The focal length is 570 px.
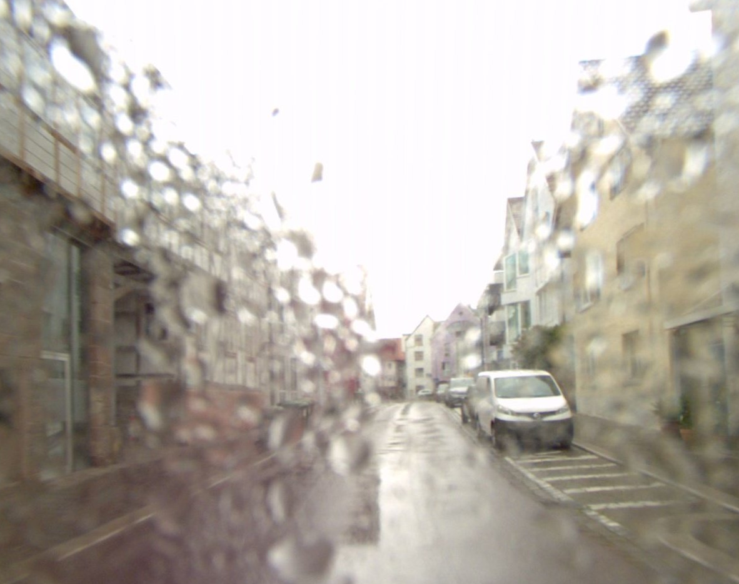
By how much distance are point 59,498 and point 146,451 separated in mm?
5118

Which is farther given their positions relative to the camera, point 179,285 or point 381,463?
point 179,285

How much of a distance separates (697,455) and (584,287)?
34.1 feet

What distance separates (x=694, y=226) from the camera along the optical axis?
1567 cm

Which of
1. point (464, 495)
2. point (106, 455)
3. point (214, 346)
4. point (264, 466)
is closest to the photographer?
point (464, 495)

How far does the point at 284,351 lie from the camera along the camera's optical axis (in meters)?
29.6

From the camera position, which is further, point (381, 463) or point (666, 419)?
point (666, 419)

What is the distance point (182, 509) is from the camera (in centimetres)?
731

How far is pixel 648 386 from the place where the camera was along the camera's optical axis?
16.1m

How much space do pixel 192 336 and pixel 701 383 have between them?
12147mm

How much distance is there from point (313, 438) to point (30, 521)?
10684mm

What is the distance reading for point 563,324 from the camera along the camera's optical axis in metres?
31.7

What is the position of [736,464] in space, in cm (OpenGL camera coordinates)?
(620, -303, -1031)

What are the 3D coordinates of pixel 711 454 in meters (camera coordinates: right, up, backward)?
(6.59, -3.26, -11.74)

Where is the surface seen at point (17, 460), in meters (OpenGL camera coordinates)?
(-5.14, -2.40, -7.40)

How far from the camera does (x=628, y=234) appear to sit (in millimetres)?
17828

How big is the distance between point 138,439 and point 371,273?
4909 centimetres

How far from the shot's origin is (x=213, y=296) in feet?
53.7

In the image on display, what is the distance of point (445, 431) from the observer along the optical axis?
19.3 meters

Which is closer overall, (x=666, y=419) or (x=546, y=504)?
(x=546, y=504)

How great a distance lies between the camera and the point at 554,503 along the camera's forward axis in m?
8.17

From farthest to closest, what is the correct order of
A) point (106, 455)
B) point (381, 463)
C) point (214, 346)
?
point (214, 346) → point (381, 463) → point (106, 455)

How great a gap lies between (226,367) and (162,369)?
3215 millimetres
